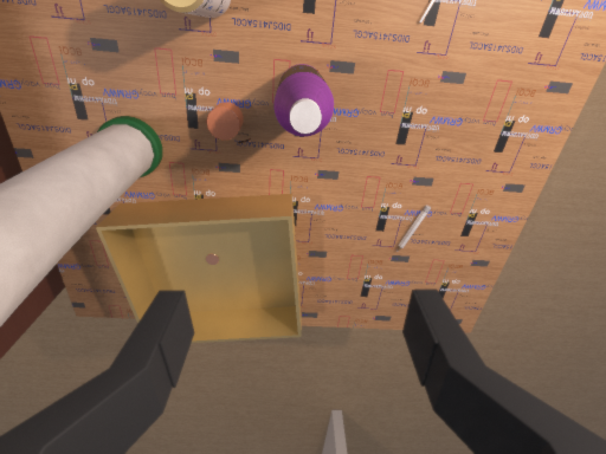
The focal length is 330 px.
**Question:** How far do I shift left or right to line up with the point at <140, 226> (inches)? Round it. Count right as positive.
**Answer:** -9

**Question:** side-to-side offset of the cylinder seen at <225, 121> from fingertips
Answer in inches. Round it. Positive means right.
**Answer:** -4

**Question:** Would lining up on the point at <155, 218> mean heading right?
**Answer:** No

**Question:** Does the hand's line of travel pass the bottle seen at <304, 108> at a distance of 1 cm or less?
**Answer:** No

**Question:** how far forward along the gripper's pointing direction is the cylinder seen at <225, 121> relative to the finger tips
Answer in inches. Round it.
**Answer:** 15

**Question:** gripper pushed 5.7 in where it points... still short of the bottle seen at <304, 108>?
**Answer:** Yes

